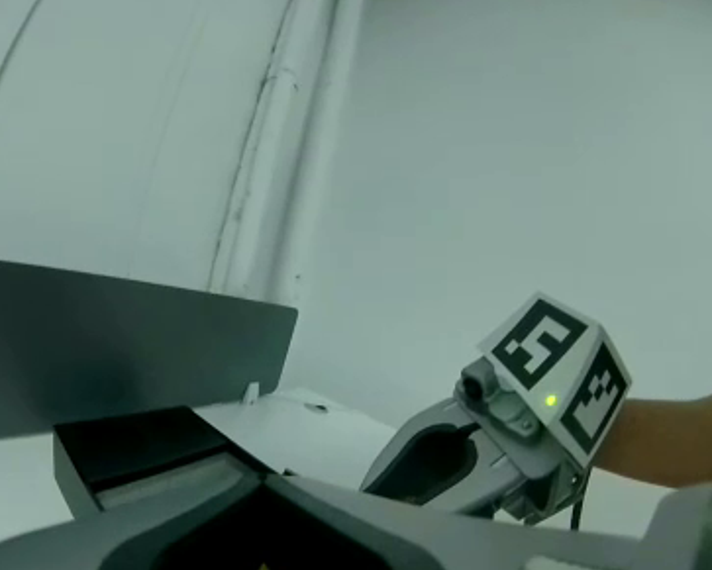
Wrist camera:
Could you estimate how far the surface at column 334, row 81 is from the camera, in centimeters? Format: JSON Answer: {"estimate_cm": 86.8}
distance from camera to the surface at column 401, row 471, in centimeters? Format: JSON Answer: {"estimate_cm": 21.1}
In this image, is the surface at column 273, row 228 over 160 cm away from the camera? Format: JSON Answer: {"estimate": false}
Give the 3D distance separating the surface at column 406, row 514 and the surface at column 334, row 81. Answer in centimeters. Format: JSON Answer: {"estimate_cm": 106.3}
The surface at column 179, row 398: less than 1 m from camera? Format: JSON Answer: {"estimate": true}
